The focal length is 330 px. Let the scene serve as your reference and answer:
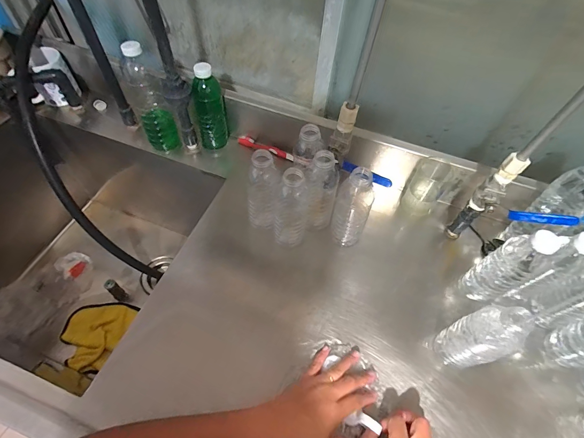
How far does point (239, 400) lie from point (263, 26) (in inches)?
26.71

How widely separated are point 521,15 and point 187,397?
31.99 inches

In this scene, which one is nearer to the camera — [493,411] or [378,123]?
[493,411]

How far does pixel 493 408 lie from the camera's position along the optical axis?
467mm

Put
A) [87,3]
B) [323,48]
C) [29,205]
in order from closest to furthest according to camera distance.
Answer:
[323,48], [87,3], [29,205]

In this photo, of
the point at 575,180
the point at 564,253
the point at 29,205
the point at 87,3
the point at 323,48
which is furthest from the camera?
the point at 29,205

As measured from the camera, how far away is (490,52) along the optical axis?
0.585 m

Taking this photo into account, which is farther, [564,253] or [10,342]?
[10,342]

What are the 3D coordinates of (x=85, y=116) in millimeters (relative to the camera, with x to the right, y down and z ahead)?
(-502, -249, 793)

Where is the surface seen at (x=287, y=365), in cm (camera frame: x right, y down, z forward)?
(-0.7, 21.8, 48.5)

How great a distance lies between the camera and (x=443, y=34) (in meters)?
0.593

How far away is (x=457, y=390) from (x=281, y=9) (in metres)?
0.716

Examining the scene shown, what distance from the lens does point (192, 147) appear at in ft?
2.311

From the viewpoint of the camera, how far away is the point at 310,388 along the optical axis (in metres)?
0.435

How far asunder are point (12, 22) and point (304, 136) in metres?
0.827

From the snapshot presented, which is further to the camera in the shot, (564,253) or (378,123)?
(378,123)

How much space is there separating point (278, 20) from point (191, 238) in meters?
0.455

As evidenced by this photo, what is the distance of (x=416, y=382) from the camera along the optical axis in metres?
0.482

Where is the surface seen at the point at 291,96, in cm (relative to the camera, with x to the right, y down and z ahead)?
(-0.1, -29.1, 77.5)

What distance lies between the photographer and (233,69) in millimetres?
771

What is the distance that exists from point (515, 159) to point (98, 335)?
94.8 centimetres

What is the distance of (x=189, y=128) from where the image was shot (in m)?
0.667

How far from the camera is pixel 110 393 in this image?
1.521ft
